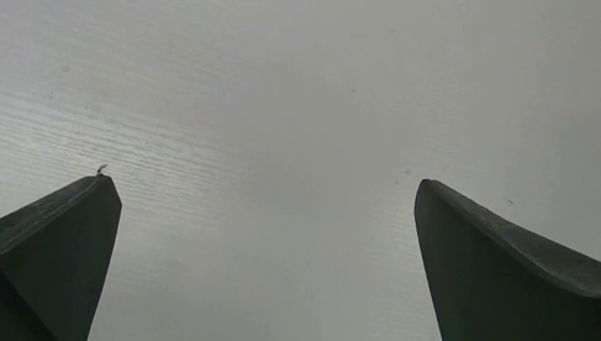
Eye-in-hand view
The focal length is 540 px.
What's the distance from my viewpoint to pixel (x=469, y=182)?
39.9 cm

What's the camera's distance to pixel (x=418, y=22)?
39.7 cm

From the camera, how far is pixel (x=64, y=267)?
11.5 cm

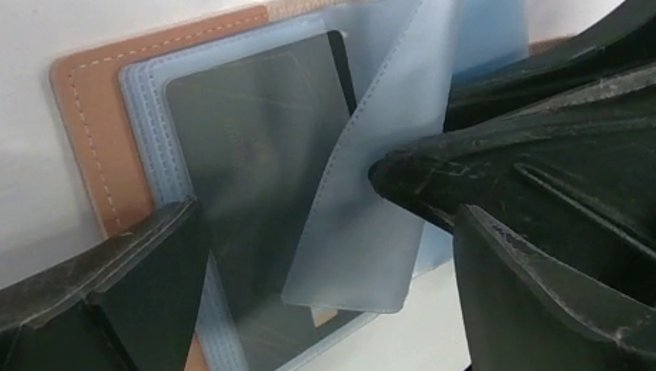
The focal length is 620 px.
What's the distance from my viewpoint to pixel (x=394, y=318)?
23.2 cm

What's the camera's distance to pixel (x=261, y=22)?
16.3 cm

From the camera, how far is pixel (x=515, y=223)?
16.2 cm

